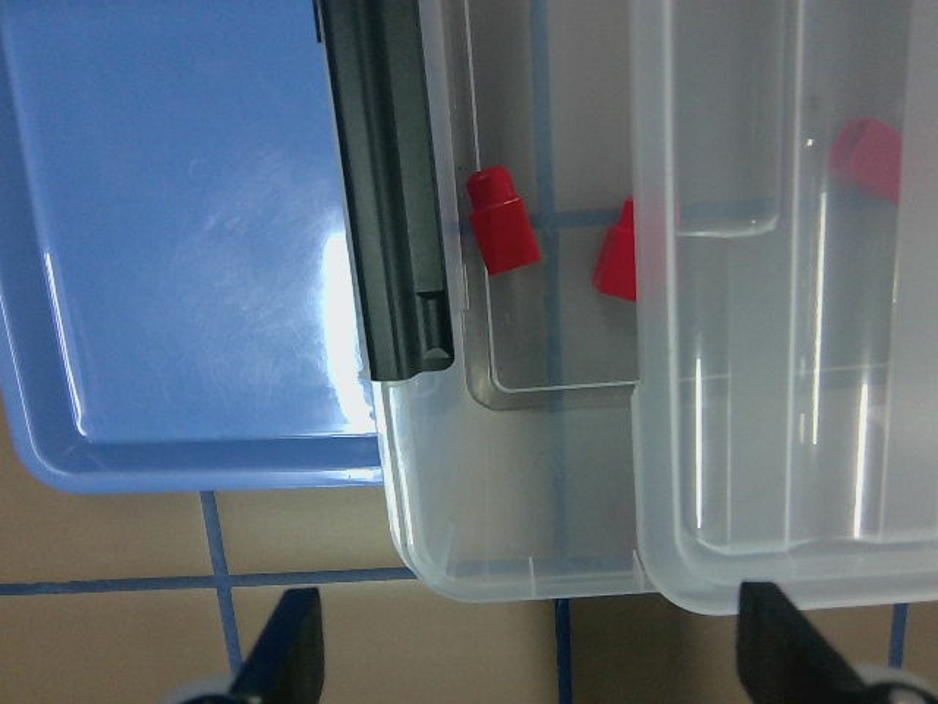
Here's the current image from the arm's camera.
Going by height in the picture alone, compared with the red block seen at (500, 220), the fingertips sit lower.
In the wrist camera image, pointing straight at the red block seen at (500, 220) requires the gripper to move up.
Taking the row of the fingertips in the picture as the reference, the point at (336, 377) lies above it.
